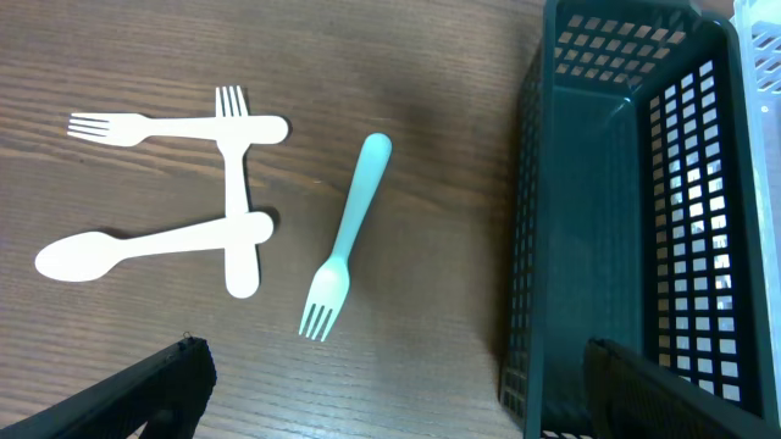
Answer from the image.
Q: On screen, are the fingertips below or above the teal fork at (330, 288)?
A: Below.
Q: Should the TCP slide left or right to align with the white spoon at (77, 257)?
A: Left.
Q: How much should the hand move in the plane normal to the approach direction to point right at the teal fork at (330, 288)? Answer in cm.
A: 4.4 cm to the left, then 9.4 cm down.
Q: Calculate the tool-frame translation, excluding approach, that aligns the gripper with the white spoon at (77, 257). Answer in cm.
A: 21.7 cm to the left, then 7.0 cm down.
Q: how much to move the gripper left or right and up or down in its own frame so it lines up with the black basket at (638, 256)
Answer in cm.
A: 18.8 cm to the right, then 8.5 cm down.
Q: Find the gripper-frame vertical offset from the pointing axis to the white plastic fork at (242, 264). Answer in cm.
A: 7.8 cm down.
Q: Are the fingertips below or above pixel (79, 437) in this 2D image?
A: Above.
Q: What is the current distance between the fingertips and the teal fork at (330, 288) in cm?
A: About 19.0 cm.
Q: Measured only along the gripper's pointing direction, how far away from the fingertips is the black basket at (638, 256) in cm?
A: About 18.7 cm.
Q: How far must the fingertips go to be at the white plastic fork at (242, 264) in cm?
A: About 21.2 cm.
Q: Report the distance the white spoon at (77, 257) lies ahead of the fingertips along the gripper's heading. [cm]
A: About 15.9 cm.
